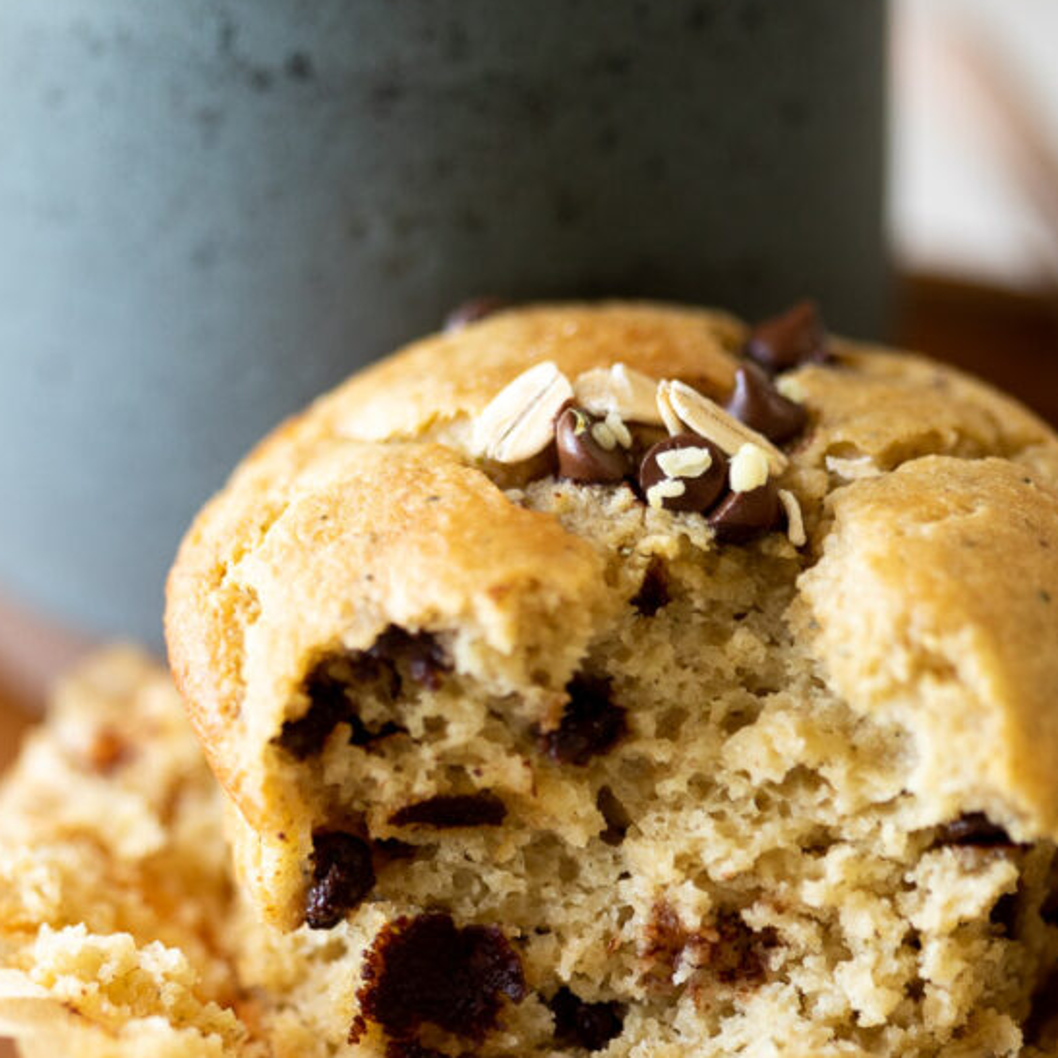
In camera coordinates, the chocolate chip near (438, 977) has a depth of 24.6 cm.
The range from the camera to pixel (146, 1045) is 23.2 cm.
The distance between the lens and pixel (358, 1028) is 24.7 cm.
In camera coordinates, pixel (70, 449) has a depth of 30.0 cm.
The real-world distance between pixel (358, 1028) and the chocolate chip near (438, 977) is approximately 0.7 cm.
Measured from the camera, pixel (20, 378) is 30.0 cm away.
